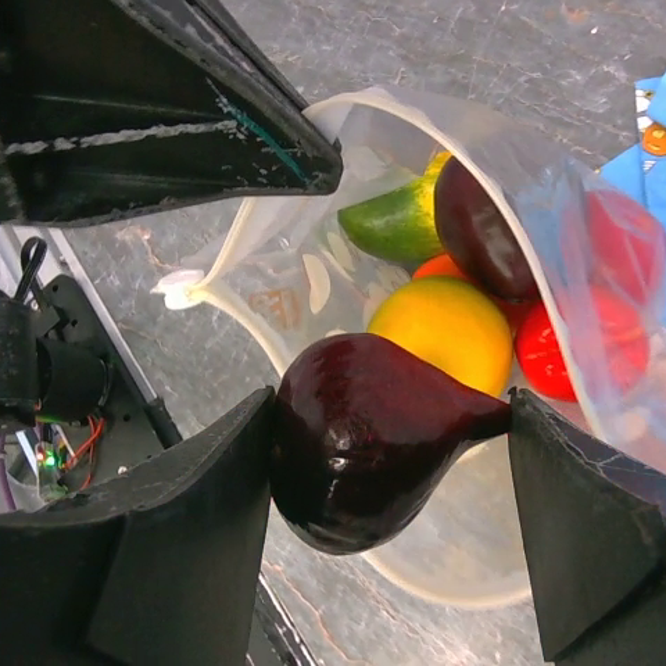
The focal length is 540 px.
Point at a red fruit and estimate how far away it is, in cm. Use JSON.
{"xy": [627, 236], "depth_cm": 27.2}
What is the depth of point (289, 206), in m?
0.19
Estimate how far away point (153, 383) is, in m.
0.43
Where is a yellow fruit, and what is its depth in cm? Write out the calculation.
Pixel: (443, 319)
Edge pixels: (393, 294), (511, 359)
Size in the image = √((511 − 393)² + (359 − 294)²) = 135 px
True size ≈ 6.5 cm
Distance = focal length × true size ÷ size in the image = 540 × 6.5 ÷ 135 = 26.0 cm
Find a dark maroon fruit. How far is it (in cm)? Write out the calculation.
Pixel: (375, 423)
Edge pixels: (279, 510), (432, 366)
Size in the image = √((432 − 279)² + (510 − 366)²) = 210 px
True size ≈ 4.8 cm
Distance = focal length × true size ÷ size in the image = 540 × 4.8 ÷ 210 = 12.3 cm
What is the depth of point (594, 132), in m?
0.38
